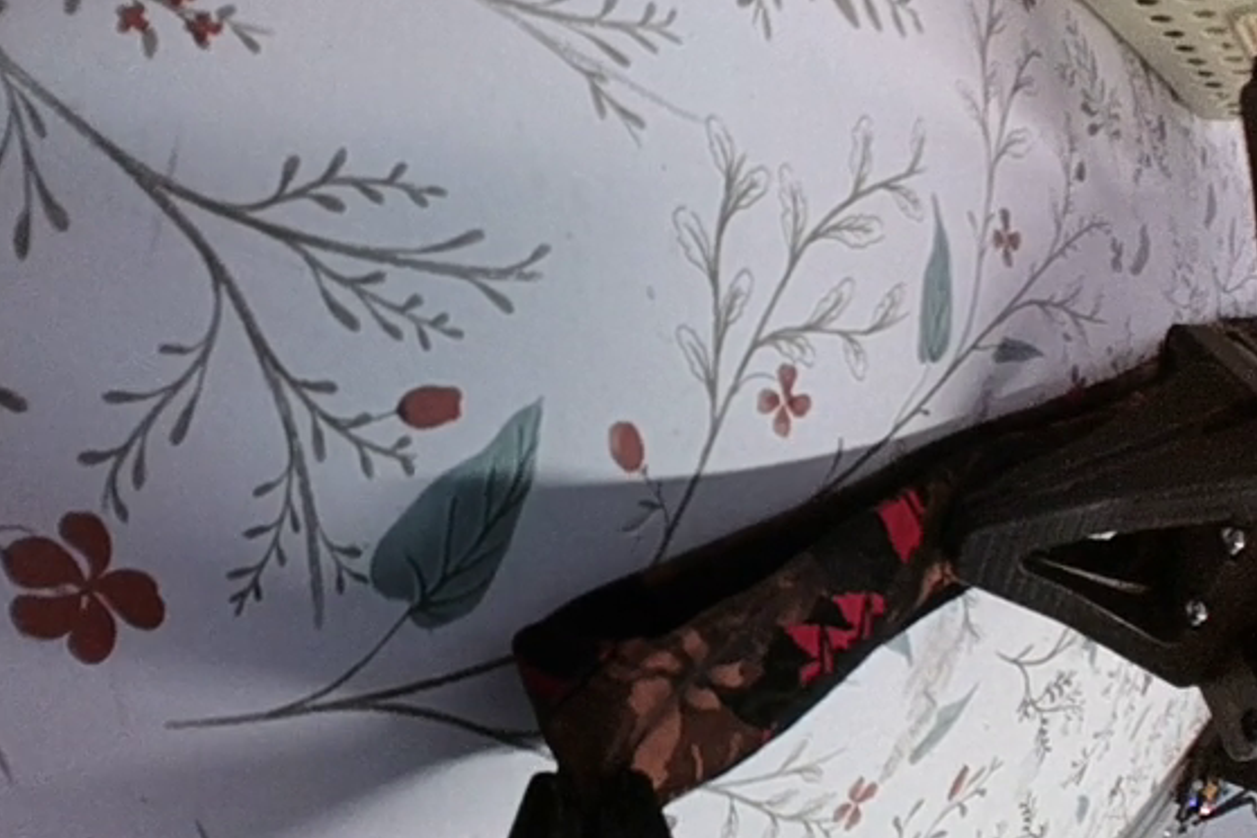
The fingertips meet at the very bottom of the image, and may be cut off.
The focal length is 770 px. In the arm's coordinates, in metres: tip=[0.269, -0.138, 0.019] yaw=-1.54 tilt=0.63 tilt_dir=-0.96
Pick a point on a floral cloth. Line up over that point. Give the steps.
Floral cloth: pixel (381, 264)
Going straight down, the gripper lands at: (529, 744)
Error right in the picture ≈ -0.019 m
Error up in the picture ≈ 0.070 m
Picture right, in the arm's axes = (cos(yaw), sin(yaw)) = (cos(-1.54), sin(-1.54)) = (0.031, -1.000)
Picture up, in the arm's axes = (-sin(yaw), cos(yaw)) = (1.000, 0.031)
Move = error right × picture right + error up × picture up = -0.019 × (0.031, -1.000) + 0.070 × (1.000, 0.031) = (0.069, 0.021) m
New position = tip + move = (0.269, -0.138) + (0.069, 0.021) = (0.338, -0.117) m
Distance to move = √(0.069² + 0.021²) = 0.072 m
Lined up before the move (within 0.02 m)? 0.072 ≥ 0.02, so no
